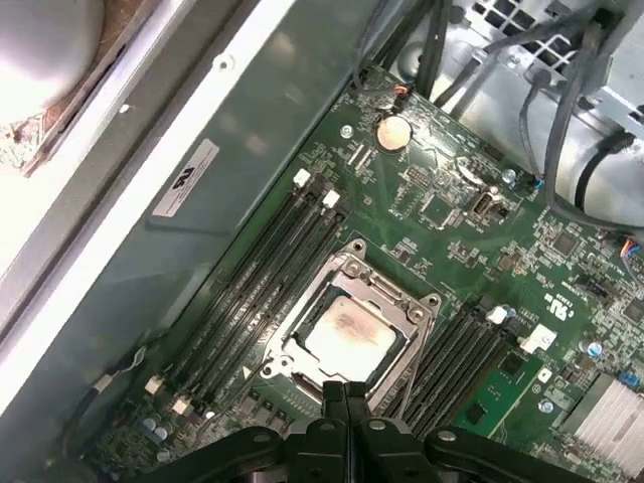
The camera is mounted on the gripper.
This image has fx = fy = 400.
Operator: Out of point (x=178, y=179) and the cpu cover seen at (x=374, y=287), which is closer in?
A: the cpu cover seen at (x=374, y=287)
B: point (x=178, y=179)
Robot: B
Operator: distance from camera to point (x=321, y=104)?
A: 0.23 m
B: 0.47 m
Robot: A
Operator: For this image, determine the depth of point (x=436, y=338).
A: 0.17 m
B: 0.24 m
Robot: B
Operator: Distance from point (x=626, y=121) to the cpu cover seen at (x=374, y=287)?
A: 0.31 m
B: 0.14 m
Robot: B
